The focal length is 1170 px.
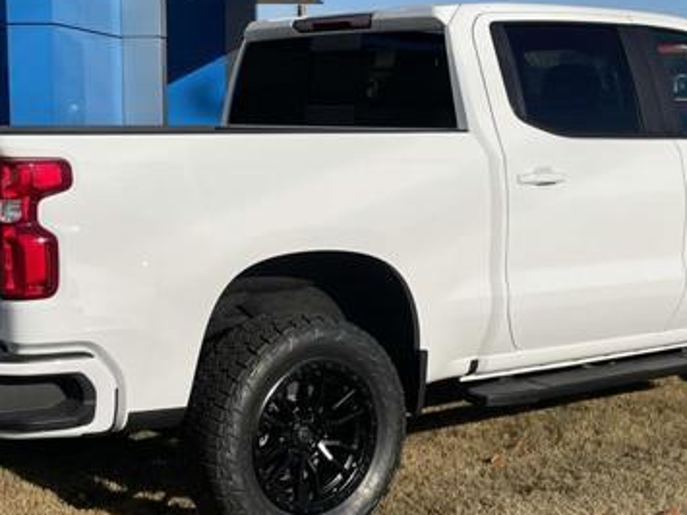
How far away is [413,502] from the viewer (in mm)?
4936

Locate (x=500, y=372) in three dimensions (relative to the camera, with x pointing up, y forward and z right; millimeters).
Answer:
(-485, 4922, 661)

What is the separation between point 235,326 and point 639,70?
7.72ft

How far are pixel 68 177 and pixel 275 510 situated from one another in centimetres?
146

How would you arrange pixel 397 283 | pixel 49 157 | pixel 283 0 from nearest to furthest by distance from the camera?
pixel 49 157 < pixel 397 283 < pixel 283 0

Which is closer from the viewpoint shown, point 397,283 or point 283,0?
point 397,283

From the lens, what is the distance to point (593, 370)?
17.1 ft

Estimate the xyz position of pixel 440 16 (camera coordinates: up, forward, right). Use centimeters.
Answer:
(104, 498, 42)

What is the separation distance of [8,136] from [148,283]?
66cm

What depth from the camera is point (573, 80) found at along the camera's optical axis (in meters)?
5.21

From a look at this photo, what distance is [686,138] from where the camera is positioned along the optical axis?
17.7ft

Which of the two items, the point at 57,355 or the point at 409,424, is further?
the point at 409,424

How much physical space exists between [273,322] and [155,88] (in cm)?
1048

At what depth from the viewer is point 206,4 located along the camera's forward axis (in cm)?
1974

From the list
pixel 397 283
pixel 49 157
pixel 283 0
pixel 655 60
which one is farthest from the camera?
pixel 283 0

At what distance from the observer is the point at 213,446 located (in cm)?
413

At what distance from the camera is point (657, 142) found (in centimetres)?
526

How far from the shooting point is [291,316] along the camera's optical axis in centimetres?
434

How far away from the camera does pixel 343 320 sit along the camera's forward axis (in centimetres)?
453

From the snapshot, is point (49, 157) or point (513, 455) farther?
point (513, 455)

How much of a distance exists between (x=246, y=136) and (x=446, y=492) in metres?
1.88

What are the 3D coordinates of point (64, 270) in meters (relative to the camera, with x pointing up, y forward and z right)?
(-0.04, 3.75, -0.89)

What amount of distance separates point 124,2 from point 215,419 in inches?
422
